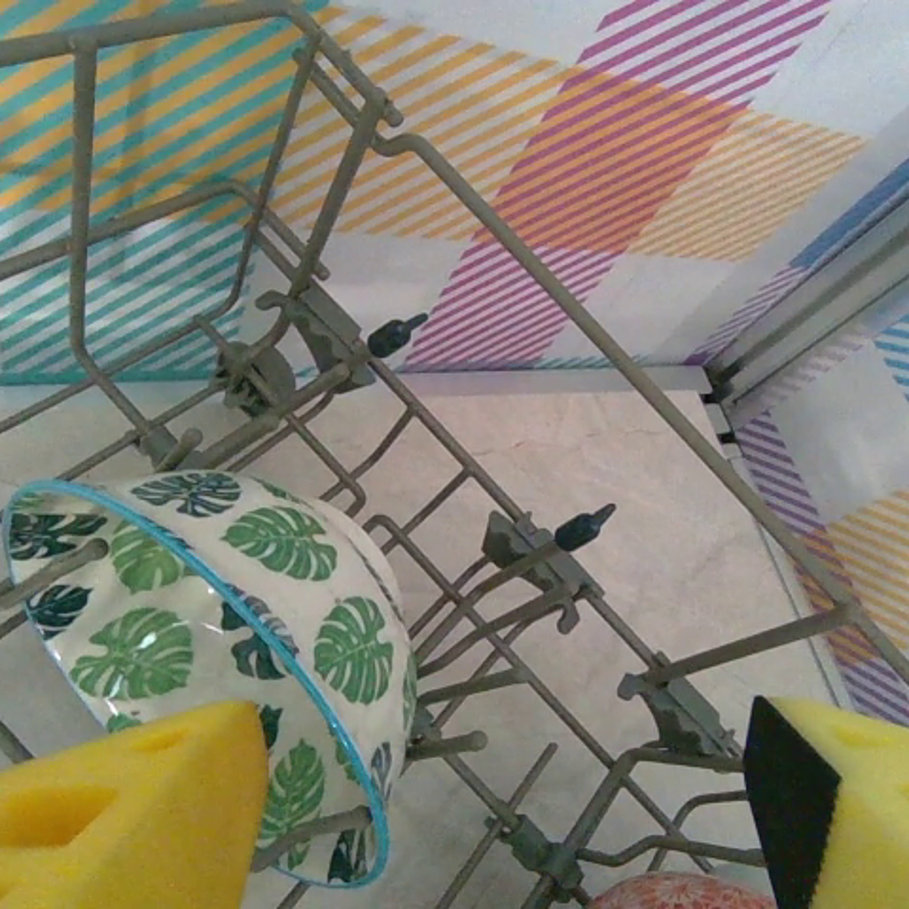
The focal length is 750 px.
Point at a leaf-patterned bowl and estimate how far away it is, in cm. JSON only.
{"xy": [235, 588], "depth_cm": 13.9}
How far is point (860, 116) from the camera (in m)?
0.325
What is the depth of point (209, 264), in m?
0.278
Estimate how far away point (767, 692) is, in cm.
39.0
